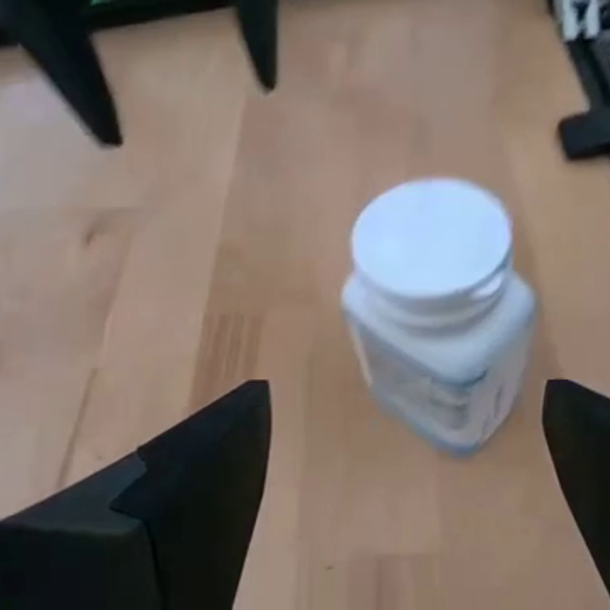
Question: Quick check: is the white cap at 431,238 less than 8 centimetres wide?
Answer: Yes

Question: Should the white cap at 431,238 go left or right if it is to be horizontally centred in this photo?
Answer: Left

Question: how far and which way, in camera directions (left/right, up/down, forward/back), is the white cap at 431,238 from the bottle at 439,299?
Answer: Left by 0.1 centimetres, up by 1.5 centimetres and forward by 0.7 centimetres

